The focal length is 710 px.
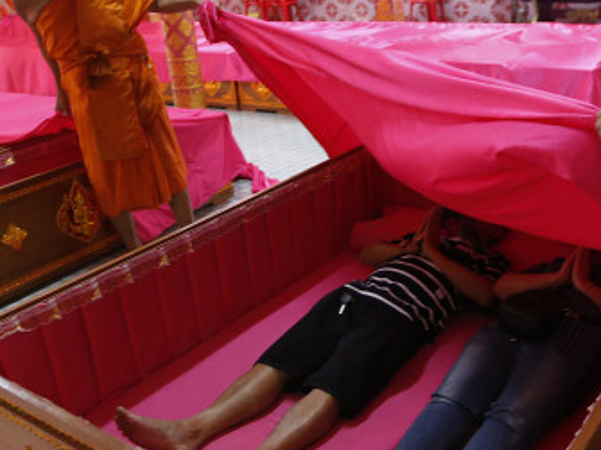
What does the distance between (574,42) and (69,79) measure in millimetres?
3637

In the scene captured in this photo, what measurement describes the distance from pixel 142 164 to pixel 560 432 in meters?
2.28

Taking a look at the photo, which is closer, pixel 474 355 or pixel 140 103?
pixel 474 355

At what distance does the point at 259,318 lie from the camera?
260 centimetres

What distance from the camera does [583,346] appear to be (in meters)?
1.90

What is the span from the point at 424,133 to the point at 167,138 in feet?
5.93

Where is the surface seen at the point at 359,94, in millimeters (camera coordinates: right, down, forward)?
(176, -384, 2104)

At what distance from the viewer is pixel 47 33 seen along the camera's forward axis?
3138 mm

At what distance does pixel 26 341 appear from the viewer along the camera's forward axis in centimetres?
200

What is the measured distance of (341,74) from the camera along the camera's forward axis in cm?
213

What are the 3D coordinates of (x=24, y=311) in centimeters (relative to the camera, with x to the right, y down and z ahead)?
(-77, 24, 201)

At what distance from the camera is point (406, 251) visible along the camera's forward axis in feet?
8.14

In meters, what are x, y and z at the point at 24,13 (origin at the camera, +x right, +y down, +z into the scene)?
(-1.19, -0.91, 3.14)

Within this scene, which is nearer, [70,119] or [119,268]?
[119,268]

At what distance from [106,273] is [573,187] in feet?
4.45

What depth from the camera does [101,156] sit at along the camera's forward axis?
130 inches

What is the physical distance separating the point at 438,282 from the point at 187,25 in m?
4.07

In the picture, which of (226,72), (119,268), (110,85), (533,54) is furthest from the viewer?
(226,72)

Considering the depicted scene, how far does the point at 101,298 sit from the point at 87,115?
4.31ft

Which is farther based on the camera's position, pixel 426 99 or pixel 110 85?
pixel 110 85

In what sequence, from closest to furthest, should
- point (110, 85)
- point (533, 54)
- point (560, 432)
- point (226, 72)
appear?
point (560, 432) → point (110, 85) → point (533, 54) → point (226, 72)

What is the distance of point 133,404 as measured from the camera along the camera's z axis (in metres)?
2.19

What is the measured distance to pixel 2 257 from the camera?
3344mm
